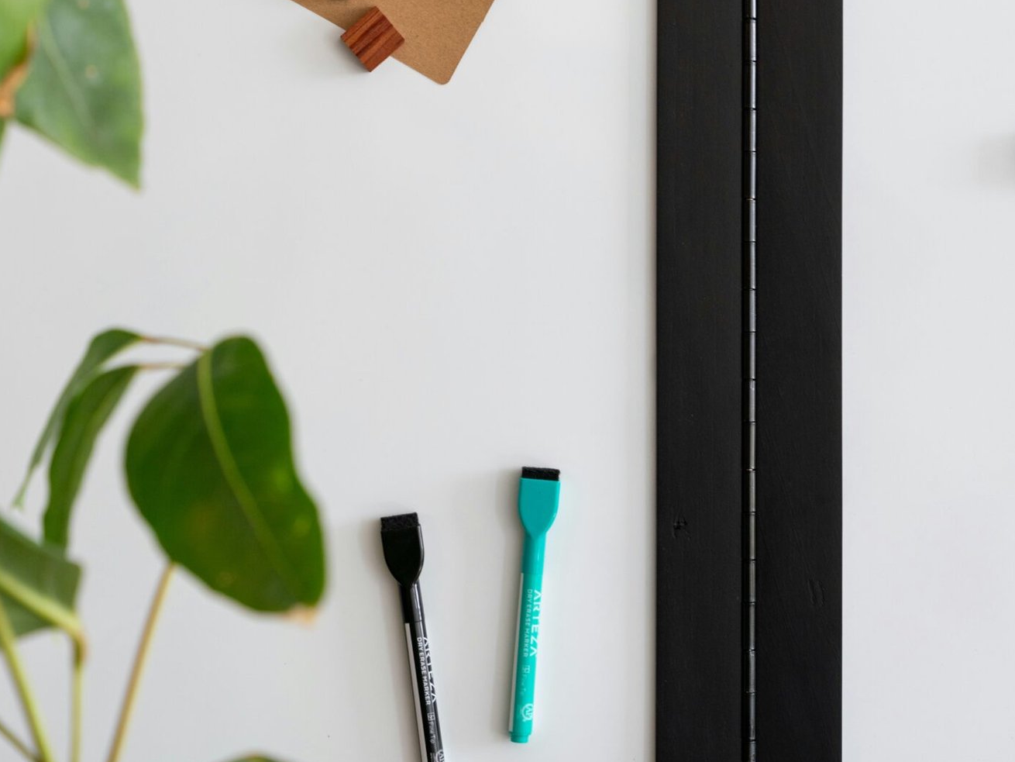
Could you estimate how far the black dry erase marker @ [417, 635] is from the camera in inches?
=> 27.5
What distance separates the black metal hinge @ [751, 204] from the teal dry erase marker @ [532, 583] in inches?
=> 7.6
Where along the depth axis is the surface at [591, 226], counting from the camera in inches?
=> 27.9
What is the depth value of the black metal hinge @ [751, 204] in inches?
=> 27.8
